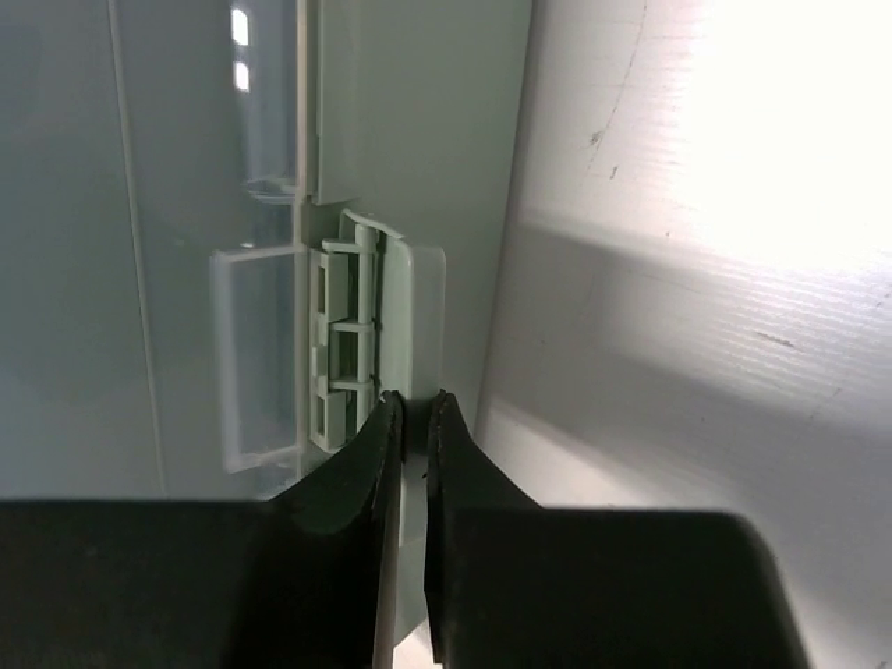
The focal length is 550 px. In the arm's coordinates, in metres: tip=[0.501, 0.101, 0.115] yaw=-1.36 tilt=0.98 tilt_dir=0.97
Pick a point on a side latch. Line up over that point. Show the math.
Side latch: pixel (397, 314)
Spot straight below the gripper: (607, 346)
Gap right in the picture ≈ -0.002 m
Gap up in the picture ≈ 0.026 m
Picture right, in the arm's axes = (cos(yaw), sin(yaw)) = (cos(-1.36), sin(-1.36)) = (0.209, -0.978)
Picture up, in the arm's axes = (-sin(yaw), cos(yaw)) = (0.978, 0.209)
Move = gap right * picture right + gap up * picture up = -0.002 * (0.209, -0.978) + 0.026 * (0.978, 0.209) = (0.025, 0.007) m
Goal = tip + move = (0.501, 0.101) + (0.025, 0.007) = (0.526, 0.108) m
Distance to move = sqrt(0.025^2 + 0.007^2) = 0.026 m
Already lined up (within 0.02 m)? 0.026 >= 0.02, so no
